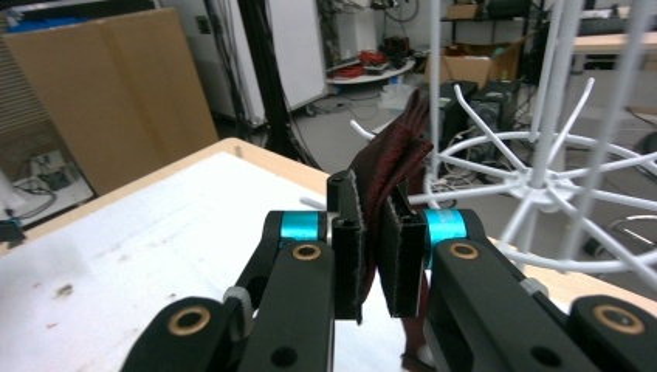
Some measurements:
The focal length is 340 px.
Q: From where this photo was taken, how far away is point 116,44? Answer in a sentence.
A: I'd say 1.65 m.
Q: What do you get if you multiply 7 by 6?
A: 42
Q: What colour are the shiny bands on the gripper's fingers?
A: Bright blue
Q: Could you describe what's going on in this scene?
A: A black robotic gripper is pinching a piece of fabric above a table with a pale top and a wooden edge. A round wire rack with prongs stands to the right. Behind them is a cluttered room with cardboard, cables and assorted equipment.
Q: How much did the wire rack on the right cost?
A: The photo can't tell me that.
